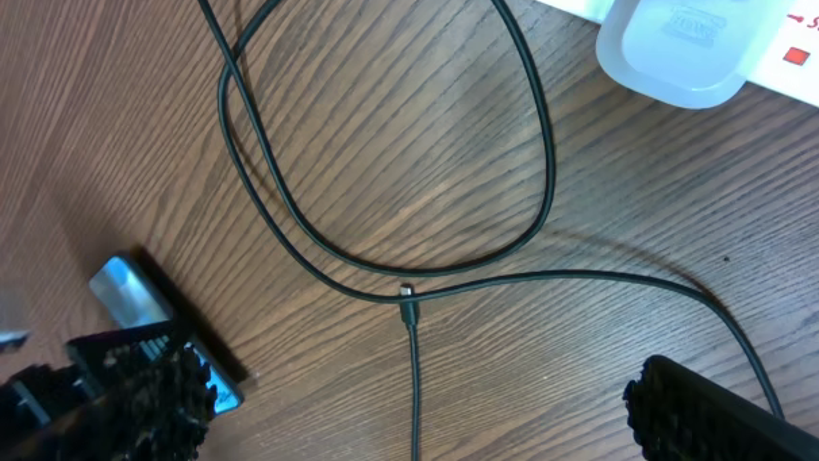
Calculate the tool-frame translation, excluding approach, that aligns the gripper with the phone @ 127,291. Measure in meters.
The gripper should go 0.247 m left and 0.132 m down.
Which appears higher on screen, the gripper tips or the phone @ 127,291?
In the shot, the phone @ 127,291 appears higher than the gripper tips.
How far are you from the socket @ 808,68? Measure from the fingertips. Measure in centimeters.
My estimate: 17.6 cm.
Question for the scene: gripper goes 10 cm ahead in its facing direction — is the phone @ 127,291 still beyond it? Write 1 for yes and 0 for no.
1
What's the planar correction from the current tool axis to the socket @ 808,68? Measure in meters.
Go 0.137 m right and 0.054 m up.
